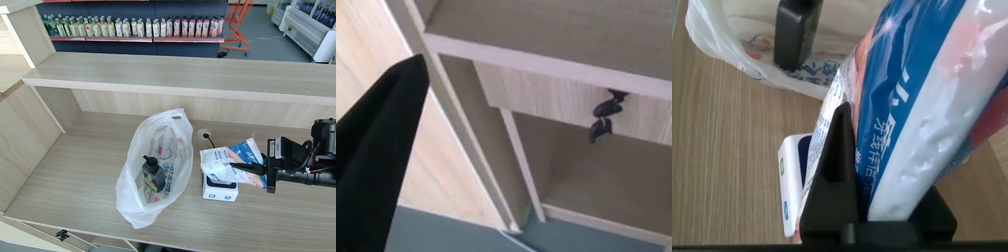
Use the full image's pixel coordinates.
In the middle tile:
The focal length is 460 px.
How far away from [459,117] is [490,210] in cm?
33.7

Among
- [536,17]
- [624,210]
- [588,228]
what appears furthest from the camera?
[588,228]

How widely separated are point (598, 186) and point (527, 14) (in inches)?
23.27

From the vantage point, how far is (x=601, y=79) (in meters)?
0.373

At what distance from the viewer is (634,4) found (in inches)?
15.20

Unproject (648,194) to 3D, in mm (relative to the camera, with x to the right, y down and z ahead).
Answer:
(288, 138, 892)

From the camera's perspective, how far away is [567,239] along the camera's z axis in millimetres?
1005

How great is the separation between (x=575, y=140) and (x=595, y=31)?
1.967 ft

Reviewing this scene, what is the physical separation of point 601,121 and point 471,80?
0.553ft

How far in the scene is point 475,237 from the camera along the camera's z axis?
1.044 m

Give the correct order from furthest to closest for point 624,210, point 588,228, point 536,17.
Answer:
1. point 588,228
2. point 624,210
3. point 536,17

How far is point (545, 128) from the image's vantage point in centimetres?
79.1

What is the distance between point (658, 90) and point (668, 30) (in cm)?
5.5

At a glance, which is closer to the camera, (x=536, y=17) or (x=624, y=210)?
(x=536, y=17)

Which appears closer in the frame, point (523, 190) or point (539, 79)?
point (539, 79)

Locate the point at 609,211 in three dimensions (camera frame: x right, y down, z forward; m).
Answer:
(0.209, 0.169, 0.894)

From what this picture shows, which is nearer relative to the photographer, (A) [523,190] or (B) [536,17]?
(B) [536,17]

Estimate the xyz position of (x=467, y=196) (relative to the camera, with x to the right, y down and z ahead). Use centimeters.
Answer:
(-5.9, 11.8, 79.9)

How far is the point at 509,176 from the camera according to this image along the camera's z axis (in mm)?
796

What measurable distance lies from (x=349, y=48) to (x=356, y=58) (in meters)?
0.016

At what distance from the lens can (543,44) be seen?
0.380 metres

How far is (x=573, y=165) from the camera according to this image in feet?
3.093

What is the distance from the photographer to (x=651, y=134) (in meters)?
0.465
